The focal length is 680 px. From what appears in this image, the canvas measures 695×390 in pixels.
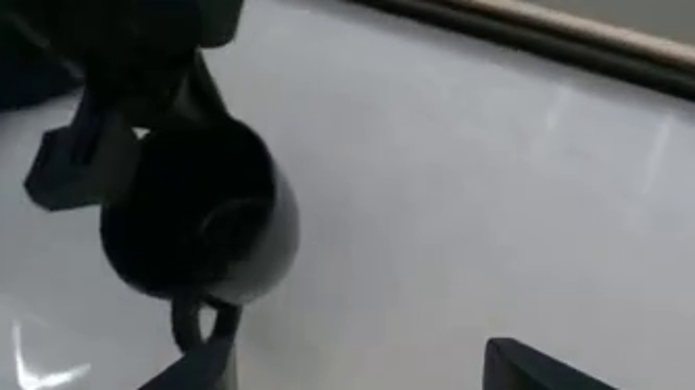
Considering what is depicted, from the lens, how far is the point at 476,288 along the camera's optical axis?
459mm

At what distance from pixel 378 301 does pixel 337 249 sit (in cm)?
5.0

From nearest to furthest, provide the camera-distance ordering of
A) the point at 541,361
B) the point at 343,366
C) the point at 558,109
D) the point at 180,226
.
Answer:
the point at 541,361 < the point at 180,226 < the point at 343,366 < the point at 558,109

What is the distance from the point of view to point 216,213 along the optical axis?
0.419 meters

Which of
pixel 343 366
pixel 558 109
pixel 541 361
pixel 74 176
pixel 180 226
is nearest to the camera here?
pixel 541 361

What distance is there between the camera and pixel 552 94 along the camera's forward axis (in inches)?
20.07

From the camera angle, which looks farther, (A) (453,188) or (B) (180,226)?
(A) (453,188)

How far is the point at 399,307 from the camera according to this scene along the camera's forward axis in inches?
18.22

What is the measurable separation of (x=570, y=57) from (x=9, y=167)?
469 millimetres

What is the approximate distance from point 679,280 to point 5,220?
51.6 centimetres

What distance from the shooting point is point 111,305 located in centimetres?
50.6

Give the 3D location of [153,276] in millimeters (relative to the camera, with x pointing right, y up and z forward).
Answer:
(-106, -45, 365)

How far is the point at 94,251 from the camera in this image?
0.529 metres

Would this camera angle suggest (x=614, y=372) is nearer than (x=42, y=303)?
Yes

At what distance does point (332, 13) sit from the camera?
0.579 metres

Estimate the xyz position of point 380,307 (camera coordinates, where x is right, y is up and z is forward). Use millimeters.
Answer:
(22, -78, 465)

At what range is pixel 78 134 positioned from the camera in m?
0.302

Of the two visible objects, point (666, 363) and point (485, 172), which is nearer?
point (666, 363)

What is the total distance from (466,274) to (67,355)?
0.302 m

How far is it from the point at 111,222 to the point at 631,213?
331 millimetres

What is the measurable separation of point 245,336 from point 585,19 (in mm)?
348

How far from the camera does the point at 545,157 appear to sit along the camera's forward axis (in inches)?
19.28

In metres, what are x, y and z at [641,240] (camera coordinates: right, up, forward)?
(0.192, -0.031, 0.452)
